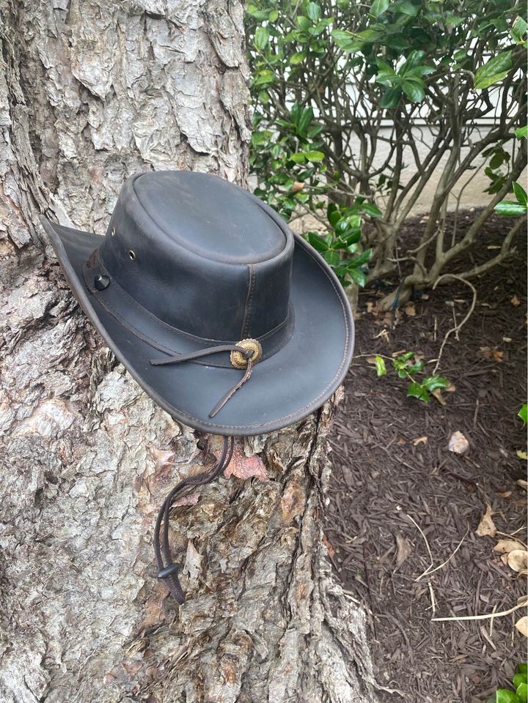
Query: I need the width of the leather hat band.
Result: 2.6 cm
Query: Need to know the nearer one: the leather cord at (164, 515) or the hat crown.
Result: the hat crown
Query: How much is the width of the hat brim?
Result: 26.7 cm
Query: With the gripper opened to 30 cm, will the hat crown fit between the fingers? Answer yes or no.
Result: yes
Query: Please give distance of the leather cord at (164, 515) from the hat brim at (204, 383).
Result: 19.7 cm
